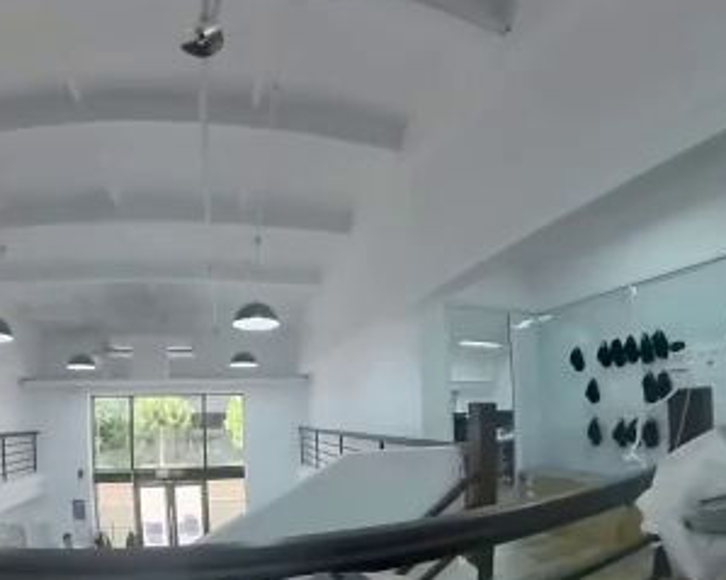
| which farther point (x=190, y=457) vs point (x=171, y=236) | point (x=190, y=457) |
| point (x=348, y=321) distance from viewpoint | 15.4 ft |
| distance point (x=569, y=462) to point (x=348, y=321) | 10.0 ft |
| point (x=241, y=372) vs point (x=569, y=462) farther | point (x=241, y=372) |
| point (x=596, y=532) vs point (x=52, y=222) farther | point (x=52, y=222) |
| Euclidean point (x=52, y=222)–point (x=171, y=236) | 4.7 ft |
